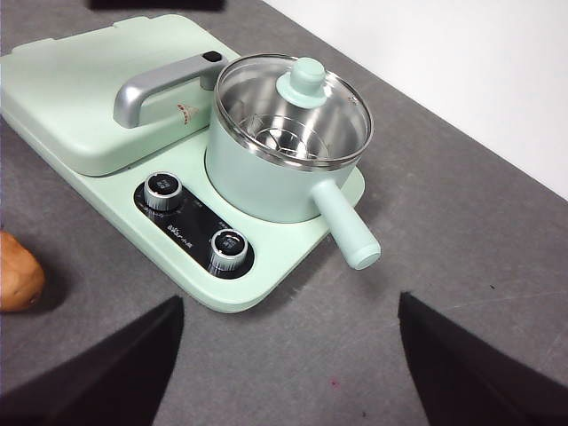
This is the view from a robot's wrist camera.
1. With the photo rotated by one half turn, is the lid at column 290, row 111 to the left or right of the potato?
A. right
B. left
B. left
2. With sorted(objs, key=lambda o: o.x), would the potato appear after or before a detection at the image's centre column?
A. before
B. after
A. before
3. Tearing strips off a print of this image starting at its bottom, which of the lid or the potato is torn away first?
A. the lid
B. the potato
B. the potato
